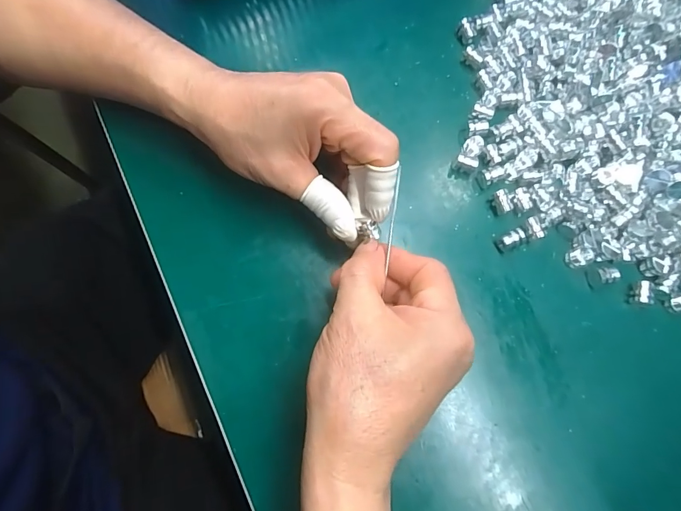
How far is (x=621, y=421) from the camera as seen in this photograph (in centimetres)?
25.8

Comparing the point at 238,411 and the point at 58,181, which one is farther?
the point at 58,181

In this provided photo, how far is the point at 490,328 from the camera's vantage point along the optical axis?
27.2 centimetres

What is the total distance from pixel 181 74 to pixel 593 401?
0.327 meters

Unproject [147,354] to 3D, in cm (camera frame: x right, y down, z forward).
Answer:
(-25.1, 12.8, 53.2)

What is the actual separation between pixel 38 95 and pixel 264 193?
1.157 meters

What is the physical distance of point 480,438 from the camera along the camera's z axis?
0.252 metres

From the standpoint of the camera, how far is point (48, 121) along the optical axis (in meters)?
1.129

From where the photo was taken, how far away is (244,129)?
0.225 meters

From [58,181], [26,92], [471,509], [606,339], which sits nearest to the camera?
[471,509]

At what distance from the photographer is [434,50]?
0.330 meters

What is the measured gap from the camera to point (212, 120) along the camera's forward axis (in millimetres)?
232

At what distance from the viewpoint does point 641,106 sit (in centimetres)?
27.6

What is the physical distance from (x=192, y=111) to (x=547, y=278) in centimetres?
25.5

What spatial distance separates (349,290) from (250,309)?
8.9 centimetres

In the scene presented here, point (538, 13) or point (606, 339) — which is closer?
point (606, 339)

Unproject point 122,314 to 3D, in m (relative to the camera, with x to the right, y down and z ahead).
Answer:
(-0.265, 0.072, 0.497)

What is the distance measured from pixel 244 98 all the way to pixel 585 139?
0.233 metres

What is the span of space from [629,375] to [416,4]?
12.82 inches

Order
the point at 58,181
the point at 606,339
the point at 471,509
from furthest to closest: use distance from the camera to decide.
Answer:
the point at 58,181, the point at 606,339, the point at 471,509

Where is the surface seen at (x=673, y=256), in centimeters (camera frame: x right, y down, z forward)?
(22.4, 0.1, 26.9)

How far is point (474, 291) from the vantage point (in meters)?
0.278
